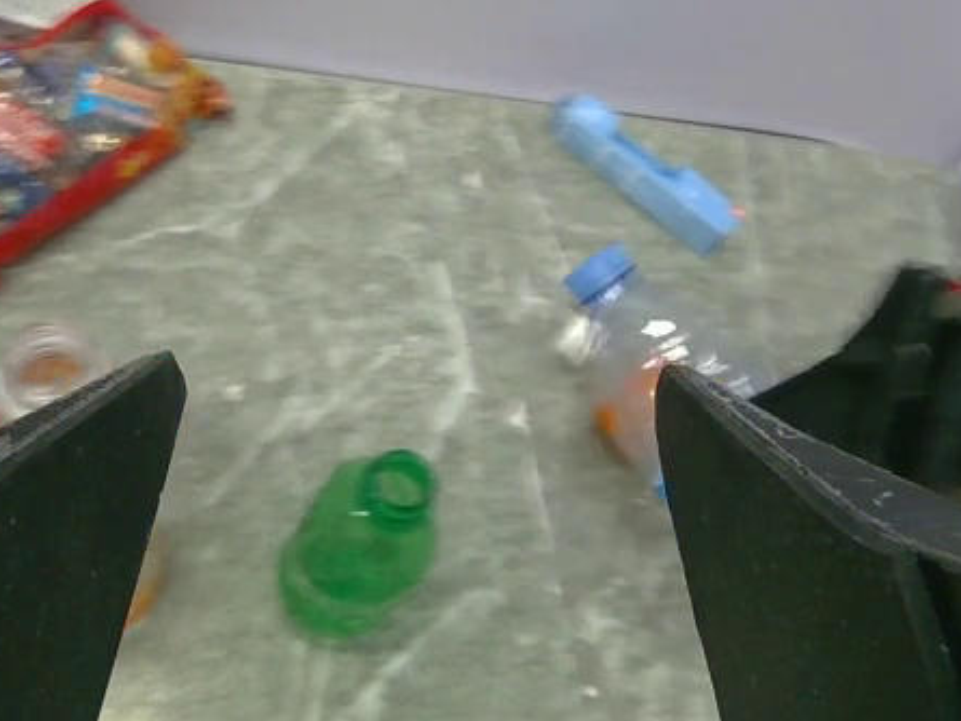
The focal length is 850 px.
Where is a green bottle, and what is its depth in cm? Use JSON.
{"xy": [361, 549], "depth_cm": 33.4}
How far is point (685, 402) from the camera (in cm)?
13.0
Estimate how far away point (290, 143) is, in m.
0.609
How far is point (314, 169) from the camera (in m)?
0.602
